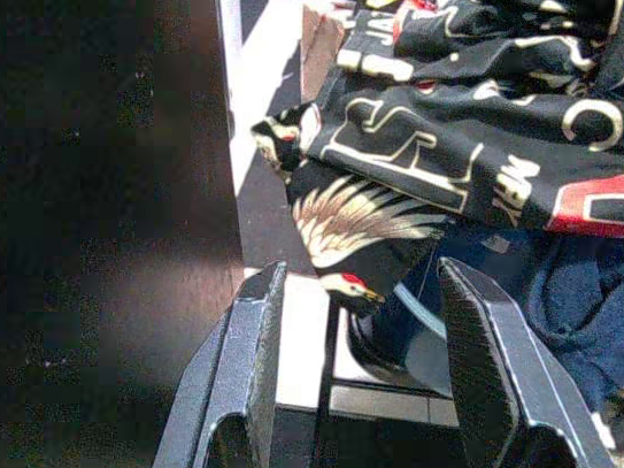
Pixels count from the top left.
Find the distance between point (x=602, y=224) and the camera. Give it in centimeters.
20.8 centimetres

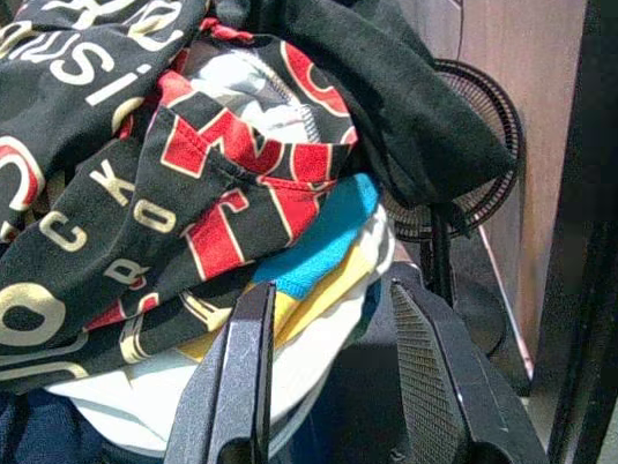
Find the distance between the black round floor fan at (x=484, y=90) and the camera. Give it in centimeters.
72.1 centimetres

